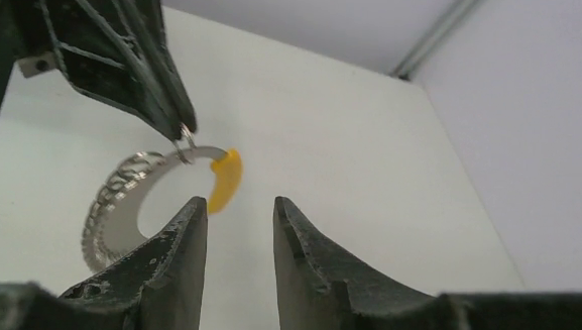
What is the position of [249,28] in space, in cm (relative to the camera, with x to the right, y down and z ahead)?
(-7.7, -24.8, 78.1)

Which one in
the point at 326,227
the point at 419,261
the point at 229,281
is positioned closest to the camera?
the point at 229,281

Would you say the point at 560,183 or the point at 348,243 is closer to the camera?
the point at 348,243

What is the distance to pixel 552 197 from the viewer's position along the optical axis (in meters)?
0.65

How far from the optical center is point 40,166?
0.39m

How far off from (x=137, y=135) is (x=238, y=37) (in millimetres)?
285

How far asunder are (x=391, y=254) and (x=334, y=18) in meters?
0.45

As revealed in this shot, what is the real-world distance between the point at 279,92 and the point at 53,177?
353 mm

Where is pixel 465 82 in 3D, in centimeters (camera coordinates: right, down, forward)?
(30.8, -14.8, 80.5)

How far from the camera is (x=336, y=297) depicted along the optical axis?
71 mm

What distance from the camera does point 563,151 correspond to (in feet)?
2.11

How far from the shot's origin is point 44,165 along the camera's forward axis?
39.5cm

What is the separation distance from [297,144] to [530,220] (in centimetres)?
36.0

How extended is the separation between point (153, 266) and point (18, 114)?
1.370ft

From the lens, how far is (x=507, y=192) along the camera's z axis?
0.70 m

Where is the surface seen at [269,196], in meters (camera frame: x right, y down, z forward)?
(-0.026, 0.037, 0.516)

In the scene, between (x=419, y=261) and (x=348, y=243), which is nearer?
(x=348, y=243)

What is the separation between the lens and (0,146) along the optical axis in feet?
1.25

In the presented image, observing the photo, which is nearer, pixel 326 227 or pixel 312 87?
pixel 326 227

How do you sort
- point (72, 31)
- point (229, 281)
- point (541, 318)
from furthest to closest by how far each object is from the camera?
point (229, 281), point (72, 31), point (541, 318)

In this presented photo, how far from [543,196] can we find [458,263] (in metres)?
0.17

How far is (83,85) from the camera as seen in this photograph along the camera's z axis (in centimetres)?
20.9

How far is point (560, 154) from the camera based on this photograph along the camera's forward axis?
25.40 inches
